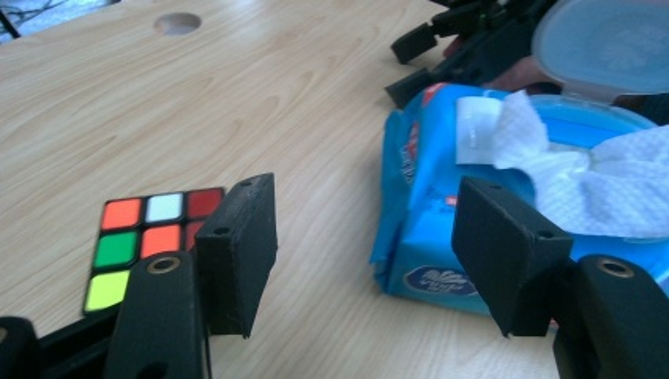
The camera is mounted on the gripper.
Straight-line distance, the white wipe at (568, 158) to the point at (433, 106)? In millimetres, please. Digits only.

72

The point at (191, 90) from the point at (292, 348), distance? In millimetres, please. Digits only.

233

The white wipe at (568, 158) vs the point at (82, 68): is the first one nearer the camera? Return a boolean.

true

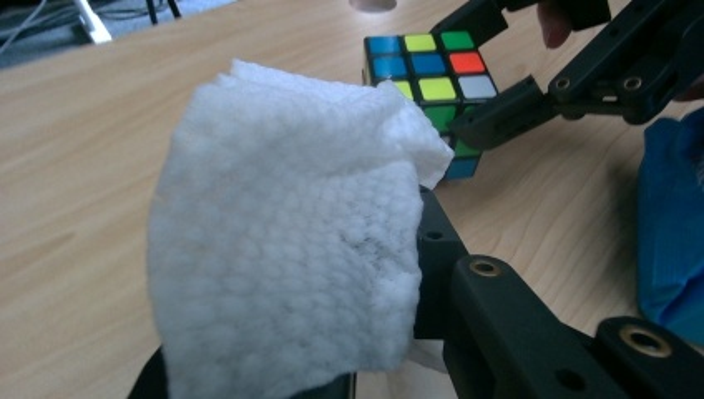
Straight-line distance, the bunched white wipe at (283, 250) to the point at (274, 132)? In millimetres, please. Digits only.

21

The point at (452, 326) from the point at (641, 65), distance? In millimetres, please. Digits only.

116

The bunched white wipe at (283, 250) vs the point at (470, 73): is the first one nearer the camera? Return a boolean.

true

